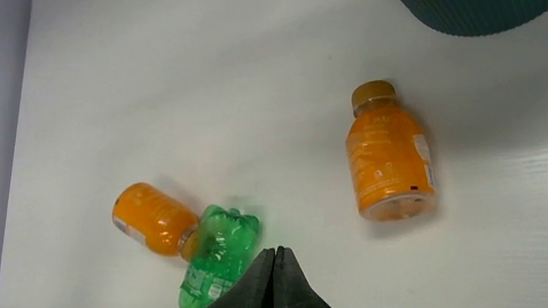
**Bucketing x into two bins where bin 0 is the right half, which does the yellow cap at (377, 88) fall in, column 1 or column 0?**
column 0

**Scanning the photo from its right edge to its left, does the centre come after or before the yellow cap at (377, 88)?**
after

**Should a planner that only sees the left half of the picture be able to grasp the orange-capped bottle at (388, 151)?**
no

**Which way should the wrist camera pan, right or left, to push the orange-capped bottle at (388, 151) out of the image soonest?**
left

